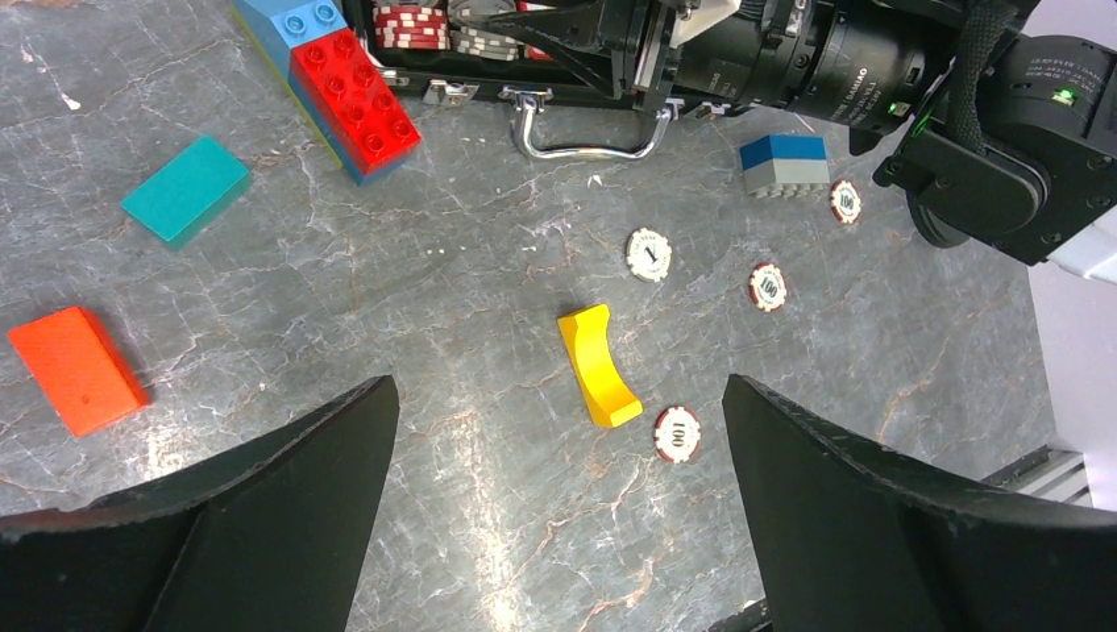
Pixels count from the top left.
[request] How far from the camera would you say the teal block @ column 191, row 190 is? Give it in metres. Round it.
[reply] 0.26
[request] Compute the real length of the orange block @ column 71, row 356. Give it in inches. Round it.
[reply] 2
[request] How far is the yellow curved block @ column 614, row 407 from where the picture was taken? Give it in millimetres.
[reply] 365
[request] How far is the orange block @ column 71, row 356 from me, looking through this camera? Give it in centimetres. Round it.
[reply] 24
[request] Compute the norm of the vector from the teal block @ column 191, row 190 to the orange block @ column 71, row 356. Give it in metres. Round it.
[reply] 0.09
